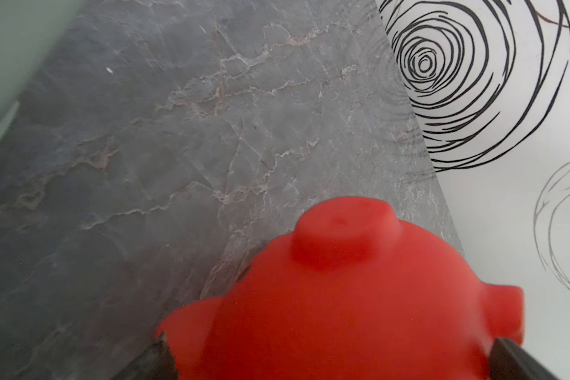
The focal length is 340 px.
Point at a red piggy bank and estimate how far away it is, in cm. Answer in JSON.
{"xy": [336, 358], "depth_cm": 7.8}
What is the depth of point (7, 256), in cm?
9.6
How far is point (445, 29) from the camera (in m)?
0.447
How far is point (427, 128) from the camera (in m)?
0.490
